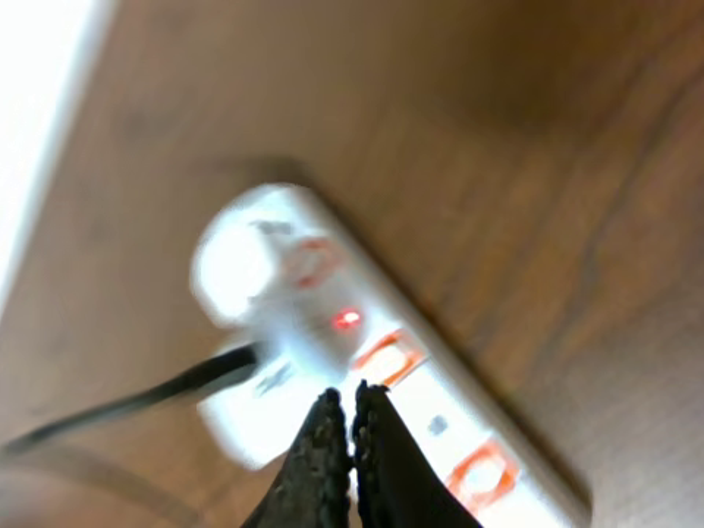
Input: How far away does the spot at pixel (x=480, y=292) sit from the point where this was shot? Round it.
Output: About 20 centimetres.
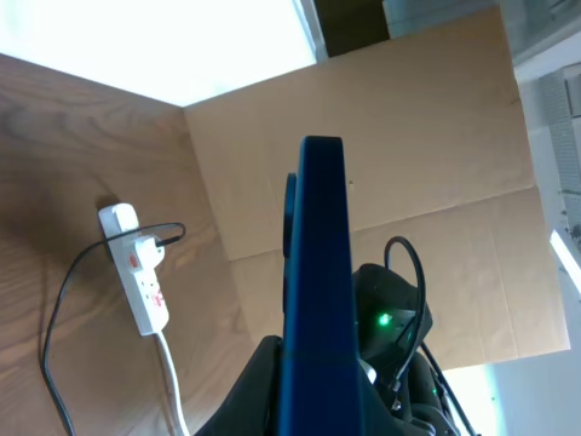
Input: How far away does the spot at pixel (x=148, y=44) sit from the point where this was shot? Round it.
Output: About 59 centimetres.
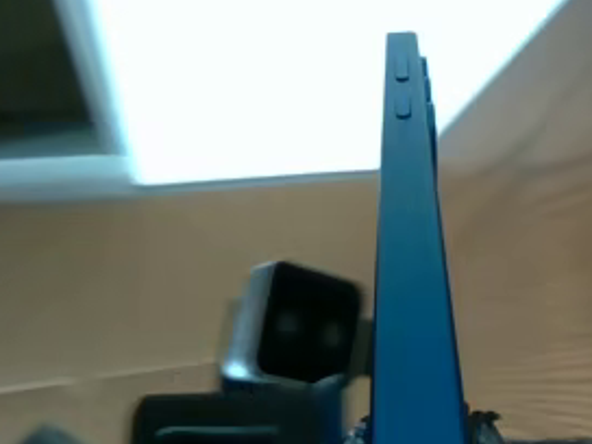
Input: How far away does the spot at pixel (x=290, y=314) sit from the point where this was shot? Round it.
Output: About 25 centimetres.
